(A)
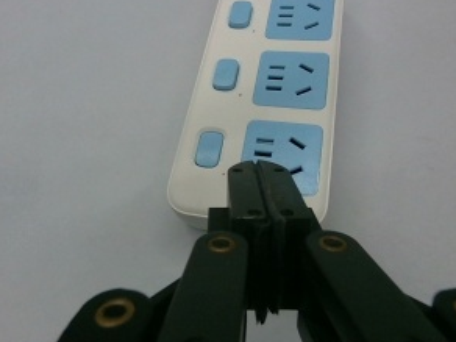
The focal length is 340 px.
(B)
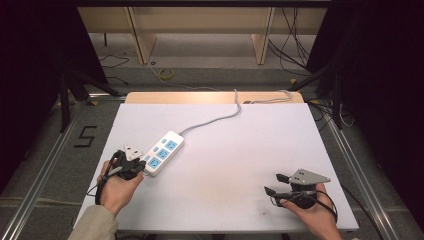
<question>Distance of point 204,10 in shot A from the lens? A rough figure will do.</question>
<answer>238 mm.</answer>
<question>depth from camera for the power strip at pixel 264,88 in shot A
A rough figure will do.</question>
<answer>166 mm.</answer>
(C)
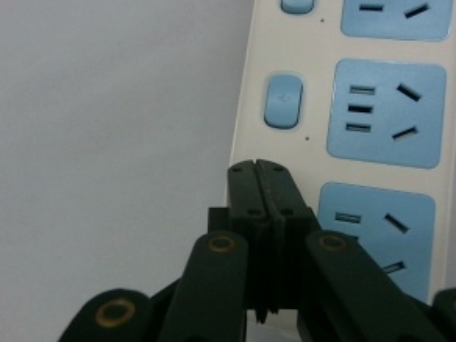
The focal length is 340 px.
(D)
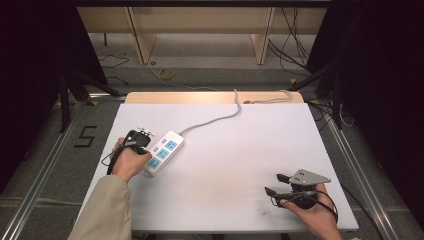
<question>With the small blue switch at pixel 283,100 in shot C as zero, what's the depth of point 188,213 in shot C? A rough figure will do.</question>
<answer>34 mm.</answer>
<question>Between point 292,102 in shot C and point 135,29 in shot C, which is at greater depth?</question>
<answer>Point 135,29 in shot C.</answer>
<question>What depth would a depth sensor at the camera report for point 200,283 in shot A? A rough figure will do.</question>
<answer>60 mm.</answer>
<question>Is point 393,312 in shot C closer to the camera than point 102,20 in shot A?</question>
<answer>Yes.</answer>
